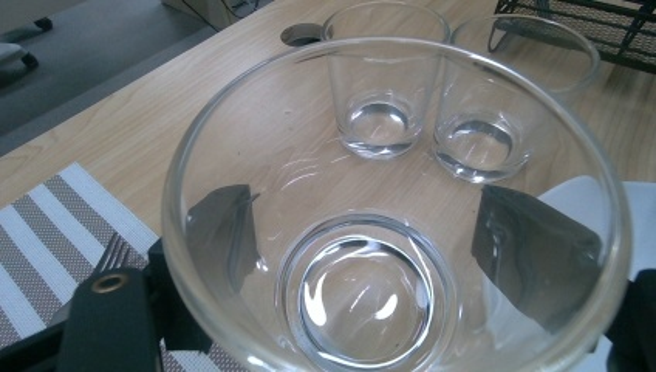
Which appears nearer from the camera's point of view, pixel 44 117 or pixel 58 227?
pixel 58 227

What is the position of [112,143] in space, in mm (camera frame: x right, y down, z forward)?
(-176, -34, 271)

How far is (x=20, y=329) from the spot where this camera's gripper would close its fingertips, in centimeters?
20.5

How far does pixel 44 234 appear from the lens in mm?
220

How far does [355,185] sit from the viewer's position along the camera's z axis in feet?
0.747

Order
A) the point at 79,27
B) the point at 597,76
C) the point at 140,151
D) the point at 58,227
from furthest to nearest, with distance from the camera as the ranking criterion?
1. the point at 79,27
2. the point at 597,76
3. the point at 140,151
4. the point at 58,227

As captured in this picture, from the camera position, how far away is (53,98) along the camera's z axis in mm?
1303

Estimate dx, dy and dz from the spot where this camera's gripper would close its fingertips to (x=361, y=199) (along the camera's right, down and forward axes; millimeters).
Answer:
(11, 1, 108)

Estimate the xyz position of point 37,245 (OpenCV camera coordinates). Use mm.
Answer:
(-188, 39, 215)

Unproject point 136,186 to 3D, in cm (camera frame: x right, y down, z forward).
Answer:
(-13.9, 0.1, 24.1)

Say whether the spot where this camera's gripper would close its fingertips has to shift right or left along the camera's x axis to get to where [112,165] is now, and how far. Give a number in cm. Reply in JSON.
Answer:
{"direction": "left", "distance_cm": 17.6}

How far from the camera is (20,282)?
0.656ft

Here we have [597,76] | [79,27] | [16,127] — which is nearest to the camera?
[597,76]

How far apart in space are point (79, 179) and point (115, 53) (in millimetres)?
1561

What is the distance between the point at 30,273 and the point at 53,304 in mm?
31

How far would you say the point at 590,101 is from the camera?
10.64 inches

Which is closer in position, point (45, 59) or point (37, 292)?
point (37, 292)

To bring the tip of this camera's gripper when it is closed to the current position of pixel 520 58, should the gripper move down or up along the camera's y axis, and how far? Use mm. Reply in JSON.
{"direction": "up", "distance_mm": 126}

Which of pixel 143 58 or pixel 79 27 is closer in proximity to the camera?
pixel 143 58

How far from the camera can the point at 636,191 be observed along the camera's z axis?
0.189m

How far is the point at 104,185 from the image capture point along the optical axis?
0.799ft

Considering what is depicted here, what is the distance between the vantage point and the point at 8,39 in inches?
62.23

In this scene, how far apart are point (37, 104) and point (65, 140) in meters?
1.387

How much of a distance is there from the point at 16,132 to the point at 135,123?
133.3 centimetres

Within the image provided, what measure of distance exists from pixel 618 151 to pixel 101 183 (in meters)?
0.374

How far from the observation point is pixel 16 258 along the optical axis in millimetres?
211

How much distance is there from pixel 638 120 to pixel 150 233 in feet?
1.191
